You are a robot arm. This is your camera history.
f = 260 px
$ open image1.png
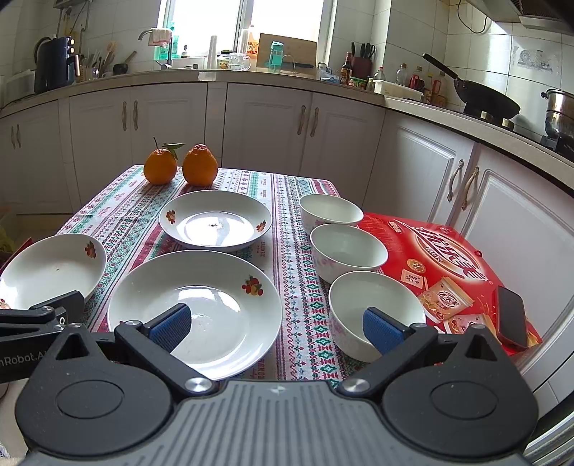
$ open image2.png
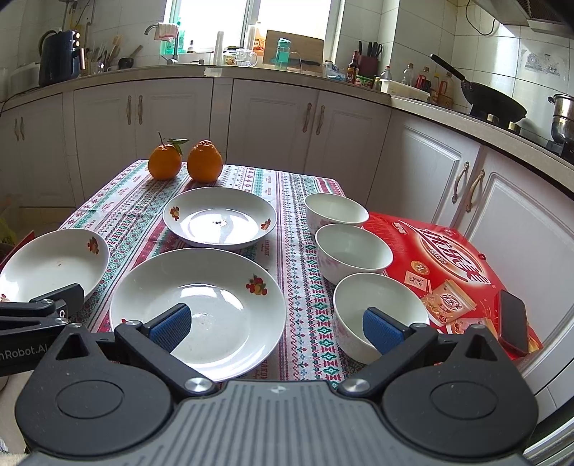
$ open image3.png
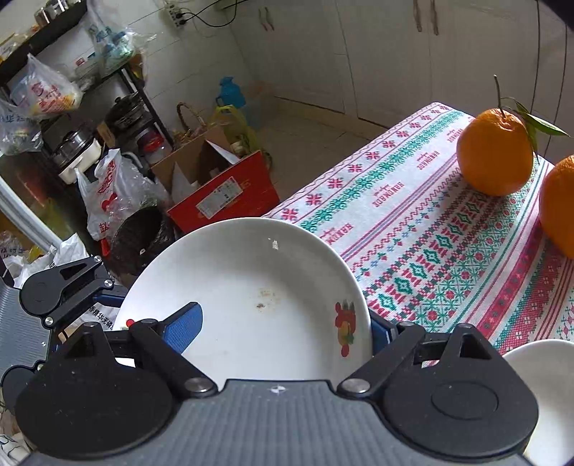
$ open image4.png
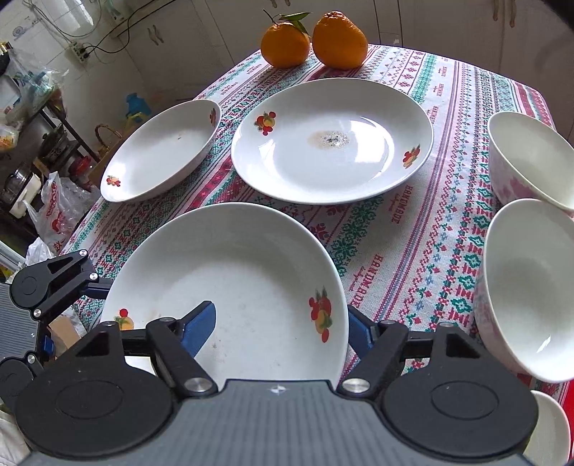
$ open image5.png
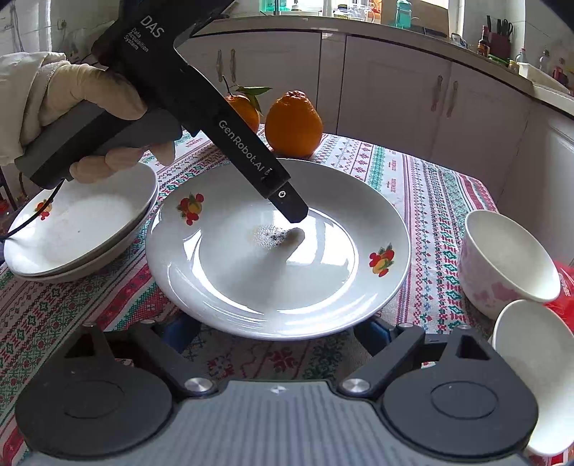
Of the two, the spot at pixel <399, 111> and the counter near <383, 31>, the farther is the spot at pixel <399, 111>.
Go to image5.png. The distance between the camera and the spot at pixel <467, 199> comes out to 314 mm.
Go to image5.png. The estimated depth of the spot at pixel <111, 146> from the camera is 149 mm.
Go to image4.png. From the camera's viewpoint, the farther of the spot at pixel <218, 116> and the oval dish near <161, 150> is the oval dish near <161, 150>.
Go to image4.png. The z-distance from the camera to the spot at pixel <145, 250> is 182 mm.
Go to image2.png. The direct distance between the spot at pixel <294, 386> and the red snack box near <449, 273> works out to 511 mm.
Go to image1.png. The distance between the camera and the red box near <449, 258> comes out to 484 mm.
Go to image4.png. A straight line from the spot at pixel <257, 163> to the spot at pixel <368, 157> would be 102 mm long.
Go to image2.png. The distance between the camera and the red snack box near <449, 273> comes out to 443 mm.
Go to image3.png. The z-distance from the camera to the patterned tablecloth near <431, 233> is 192 mm.
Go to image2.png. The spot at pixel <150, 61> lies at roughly 1224 mm from the camera.
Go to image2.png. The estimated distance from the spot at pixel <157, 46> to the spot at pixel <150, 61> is 106 mm.
